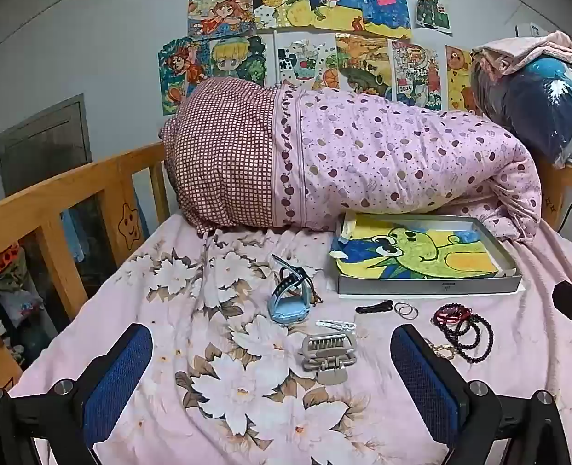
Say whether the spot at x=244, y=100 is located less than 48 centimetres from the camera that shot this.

no

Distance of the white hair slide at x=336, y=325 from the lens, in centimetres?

Roughly 36.6 centimetres from the viewpoint.

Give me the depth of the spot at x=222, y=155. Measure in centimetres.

It's about 58.4 centimetres away.

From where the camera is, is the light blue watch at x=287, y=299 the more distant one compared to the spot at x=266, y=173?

no

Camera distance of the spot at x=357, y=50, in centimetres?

Roughly 107.3 centimetres from the viewpoint.

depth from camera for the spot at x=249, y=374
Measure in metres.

0.288 metres or so.

